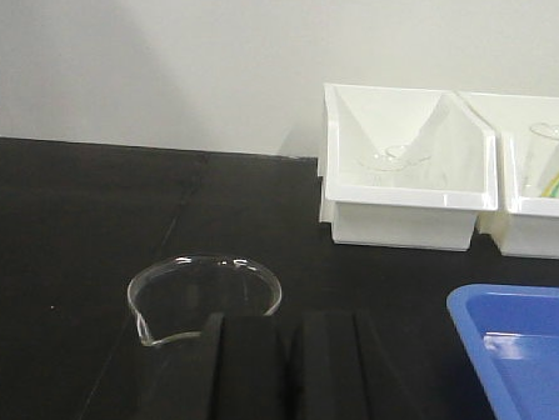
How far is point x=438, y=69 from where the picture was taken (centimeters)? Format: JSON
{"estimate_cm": 77.8}
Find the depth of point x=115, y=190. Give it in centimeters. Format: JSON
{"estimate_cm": 68.1}
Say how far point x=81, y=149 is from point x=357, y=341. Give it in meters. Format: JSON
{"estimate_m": 0.761}
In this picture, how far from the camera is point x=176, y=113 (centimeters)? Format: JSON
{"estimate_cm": 81.6}
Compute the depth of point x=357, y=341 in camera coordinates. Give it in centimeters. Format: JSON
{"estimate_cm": 10.0}
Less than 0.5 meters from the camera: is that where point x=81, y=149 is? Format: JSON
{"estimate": false}
